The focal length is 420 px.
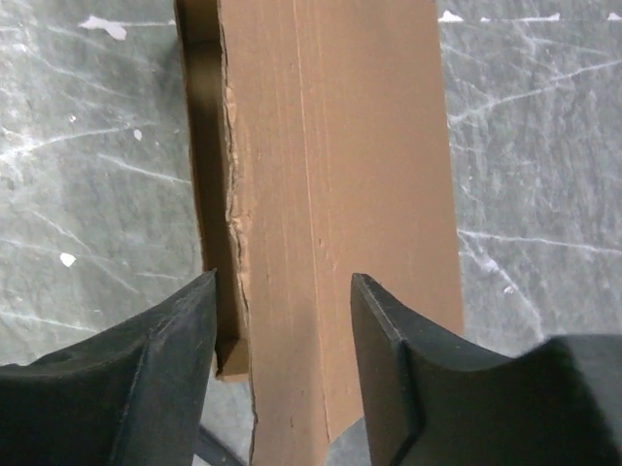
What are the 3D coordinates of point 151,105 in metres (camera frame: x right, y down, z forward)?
(-0.123, -0.098, 0.320)

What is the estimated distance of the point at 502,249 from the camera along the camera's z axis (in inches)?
16.07

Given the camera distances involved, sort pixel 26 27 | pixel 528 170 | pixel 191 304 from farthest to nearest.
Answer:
pixel 528 170 > pixel 26 27 > pixel 191 304

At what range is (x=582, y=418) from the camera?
0.102ft

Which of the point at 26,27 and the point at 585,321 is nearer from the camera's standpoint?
the point at 26,27

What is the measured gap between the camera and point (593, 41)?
1.423 ft

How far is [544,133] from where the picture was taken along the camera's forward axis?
1.375ft

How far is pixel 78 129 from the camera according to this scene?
307 millimetres

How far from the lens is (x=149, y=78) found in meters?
0.320

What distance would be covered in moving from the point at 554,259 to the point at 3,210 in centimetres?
48.4

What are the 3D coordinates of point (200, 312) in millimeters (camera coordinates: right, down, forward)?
(-30, 21, 113)

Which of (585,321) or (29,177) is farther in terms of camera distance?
(585,321)

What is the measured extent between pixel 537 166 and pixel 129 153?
0.375 meters

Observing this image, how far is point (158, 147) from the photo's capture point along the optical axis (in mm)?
323

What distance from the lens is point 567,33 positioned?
1.394 feet

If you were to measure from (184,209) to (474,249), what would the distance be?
0.266m

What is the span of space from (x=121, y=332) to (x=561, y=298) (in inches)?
17.68
